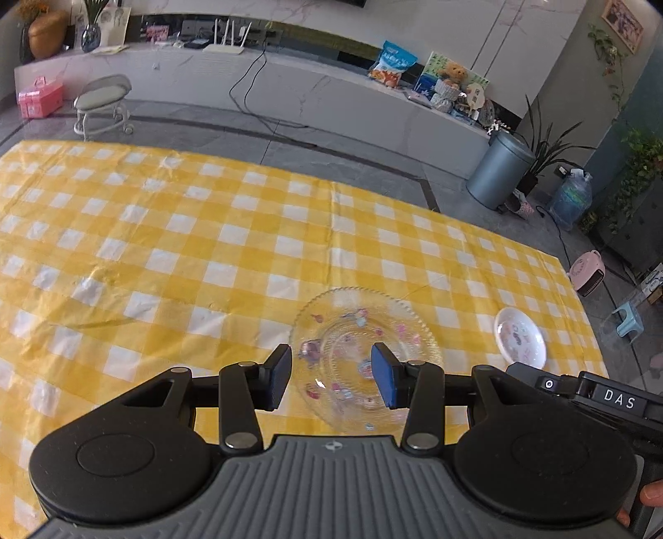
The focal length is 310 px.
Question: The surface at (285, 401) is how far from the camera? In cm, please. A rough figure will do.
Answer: 23 cm

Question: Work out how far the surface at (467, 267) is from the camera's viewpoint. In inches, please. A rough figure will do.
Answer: 16 in

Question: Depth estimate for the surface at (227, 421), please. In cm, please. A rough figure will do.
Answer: 7 cm

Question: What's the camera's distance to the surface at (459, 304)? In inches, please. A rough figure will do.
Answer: 14 in

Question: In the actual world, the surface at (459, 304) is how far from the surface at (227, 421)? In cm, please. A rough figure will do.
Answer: 35 cm

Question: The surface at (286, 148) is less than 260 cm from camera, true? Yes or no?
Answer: yes

